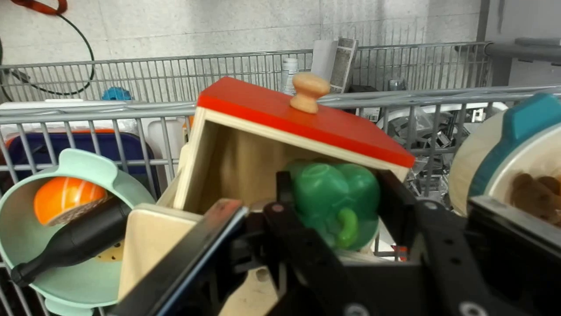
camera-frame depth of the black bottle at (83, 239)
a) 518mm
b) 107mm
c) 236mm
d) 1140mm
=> c
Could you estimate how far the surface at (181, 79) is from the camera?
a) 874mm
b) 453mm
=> a
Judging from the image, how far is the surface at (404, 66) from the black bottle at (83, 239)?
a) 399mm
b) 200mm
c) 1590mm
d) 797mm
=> d
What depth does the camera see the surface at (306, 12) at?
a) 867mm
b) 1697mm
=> a
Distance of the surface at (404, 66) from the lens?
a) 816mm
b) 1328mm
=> a
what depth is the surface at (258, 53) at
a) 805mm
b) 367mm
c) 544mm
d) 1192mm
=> a
